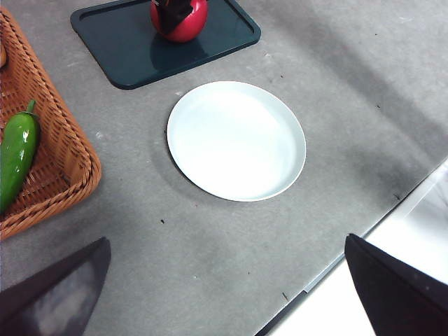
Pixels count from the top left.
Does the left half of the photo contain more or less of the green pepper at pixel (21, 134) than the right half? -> more
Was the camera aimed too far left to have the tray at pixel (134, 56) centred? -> no
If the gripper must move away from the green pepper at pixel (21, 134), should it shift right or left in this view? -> right
